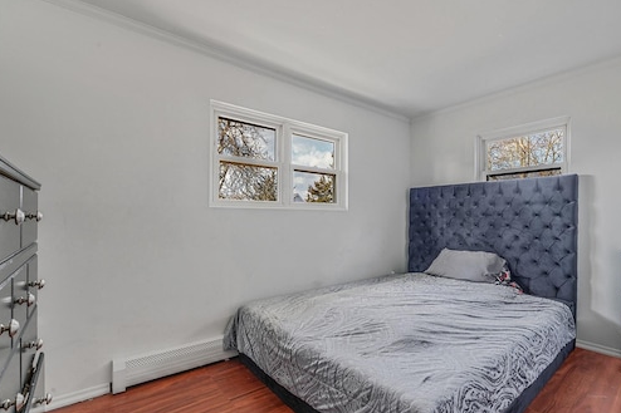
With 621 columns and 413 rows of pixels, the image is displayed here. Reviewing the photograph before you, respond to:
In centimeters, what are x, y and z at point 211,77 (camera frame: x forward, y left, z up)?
(260, 75, 100)

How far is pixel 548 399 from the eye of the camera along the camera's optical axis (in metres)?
1.86

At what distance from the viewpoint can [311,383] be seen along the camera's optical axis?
5.37 feet

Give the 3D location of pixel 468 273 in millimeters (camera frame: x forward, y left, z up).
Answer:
(2996, -1527, -642)

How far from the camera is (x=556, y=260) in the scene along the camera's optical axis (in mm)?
2624

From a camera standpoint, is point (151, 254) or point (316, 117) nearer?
point (151, 254)

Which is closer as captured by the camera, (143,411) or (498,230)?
(143,411)

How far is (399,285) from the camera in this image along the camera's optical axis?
2963mm

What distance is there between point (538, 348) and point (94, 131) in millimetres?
3019

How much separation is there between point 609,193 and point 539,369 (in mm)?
1690

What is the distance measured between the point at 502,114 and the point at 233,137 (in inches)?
104

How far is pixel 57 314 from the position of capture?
2.02m

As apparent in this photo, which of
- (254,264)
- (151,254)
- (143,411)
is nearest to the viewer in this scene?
(143,411)

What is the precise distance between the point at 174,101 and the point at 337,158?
5.43ft

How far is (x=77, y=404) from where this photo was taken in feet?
6.62

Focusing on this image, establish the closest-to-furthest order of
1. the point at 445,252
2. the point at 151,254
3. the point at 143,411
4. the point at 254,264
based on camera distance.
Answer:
the point at 143,411, the point at 151,254, the point at 254,264, the point at 445,252

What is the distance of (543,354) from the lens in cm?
184

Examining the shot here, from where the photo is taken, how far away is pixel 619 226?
7.95 ft

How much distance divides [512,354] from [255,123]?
2507 mm

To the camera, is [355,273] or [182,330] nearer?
[182,330]

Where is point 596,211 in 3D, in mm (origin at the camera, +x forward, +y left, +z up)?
(2540, -2405, -42)

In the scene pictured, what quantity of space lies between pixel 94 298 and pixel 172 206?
0.73 meters

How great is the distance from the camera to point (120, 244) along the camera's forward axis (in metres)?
2.20
